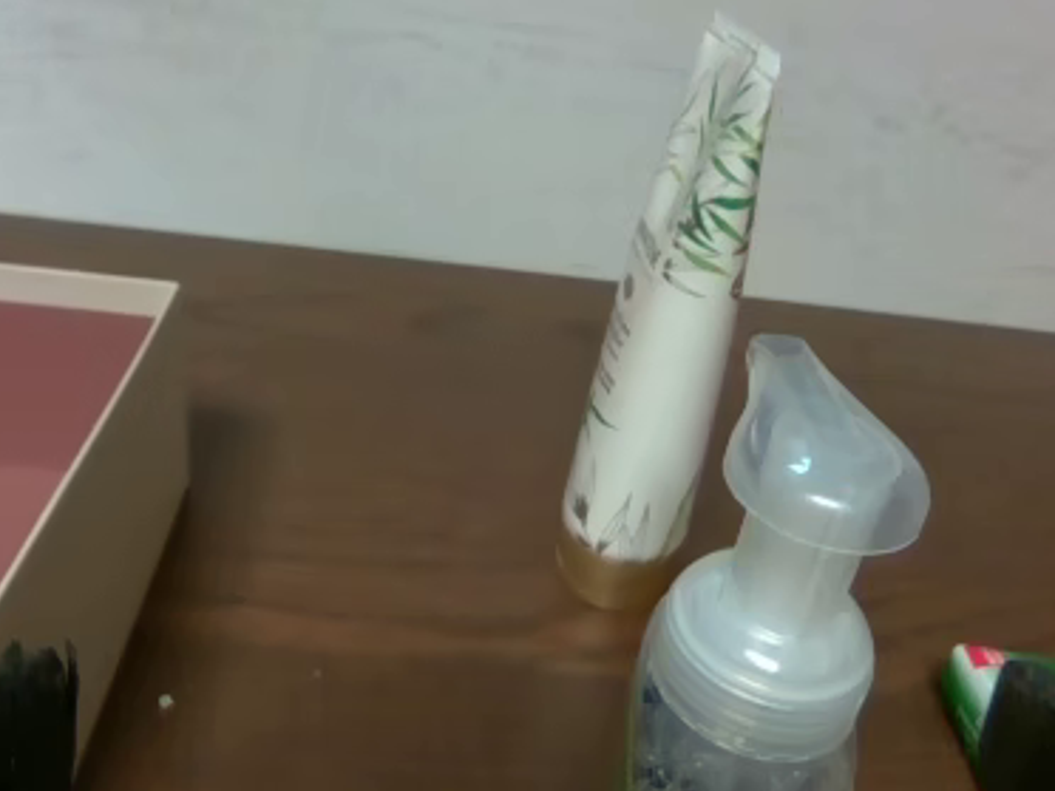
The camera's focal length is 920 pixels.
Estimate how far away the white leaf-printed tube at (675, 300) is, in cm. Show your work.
Physical size ≈ 20.7 cm
Endpoints: (603, 606), (740, 29)
Apparent size = √((740 - 603)² + (606 - 29)²) = 593 px
Distance from the camera = focal length · physical size / apparent size = 920 · 20.7 / 593 = 32.1 cm
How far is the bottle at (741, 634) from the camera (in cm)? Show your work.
Physical size ≈ 4.1 cm
Endpoints: (656, 612), (870, 668)
Apparent size = √((870 - 656)² + (668 - 612)²) = 221 px
Distance from the camera = focal length · physical size / apparent size = 920 · 4.1 / 221 = 17.1 cm
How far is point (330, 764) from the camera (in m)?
0.279
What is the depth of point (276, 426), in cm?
42.7
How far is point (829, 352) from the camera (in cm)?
58.2
